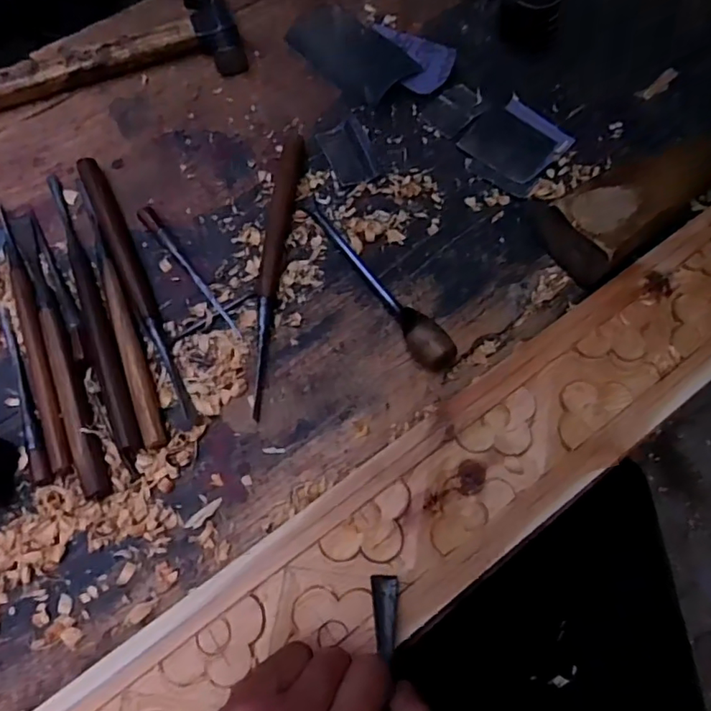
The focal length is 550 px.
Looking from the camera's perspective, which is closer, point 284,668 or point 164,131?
point 284,668

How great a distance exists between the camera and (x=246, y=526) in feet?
1.228

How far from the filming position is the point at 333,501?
353mm

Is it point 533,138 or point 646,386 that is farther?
point 533,138

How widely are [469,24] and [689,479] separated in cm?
74.0

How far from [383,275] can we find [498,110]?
205 millimetres

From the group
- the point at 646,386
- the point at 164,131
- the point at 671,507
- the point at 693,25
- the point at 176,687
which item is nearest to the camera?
the point at 176,687

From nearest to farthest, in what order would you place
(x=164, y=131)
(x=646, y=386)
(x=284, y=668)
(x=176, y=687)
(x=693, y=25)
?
(x=284, y=668)
(x=176, y=687)
(x=646, y=386)
(x=164, y=131)
(x=693, y=25)

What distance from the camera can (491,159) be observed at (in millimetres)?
487

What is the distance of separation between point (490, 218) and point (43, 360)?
371 mm

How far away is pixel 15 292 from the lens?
1.420 feet

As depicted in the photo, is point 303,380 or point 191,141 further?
point 191,141

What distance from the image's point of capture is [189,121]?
0.504m

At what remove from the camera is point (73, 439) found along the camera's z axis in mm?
384

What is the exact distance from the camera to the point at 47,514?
1.240ft

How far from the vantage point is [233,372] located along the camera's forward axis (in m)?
0.414

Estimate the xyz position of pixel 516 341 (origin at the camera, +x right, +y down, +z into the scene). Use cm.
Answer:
(12.4, -1.1, 42.3)

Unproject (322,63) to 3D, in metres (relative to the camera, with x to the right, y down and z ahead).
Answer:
(-0.031, -0.280, 0.528)

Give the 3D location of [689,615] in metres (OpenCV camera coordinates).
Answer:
(0.478, 0.373, 0.791)

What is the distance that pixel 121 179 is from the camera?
48.3 cm

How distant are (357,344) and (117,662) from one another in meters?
0.256

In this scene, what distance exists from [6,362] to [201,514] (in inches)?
7.75

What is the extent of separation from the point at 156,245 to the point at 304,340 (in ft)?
0.489
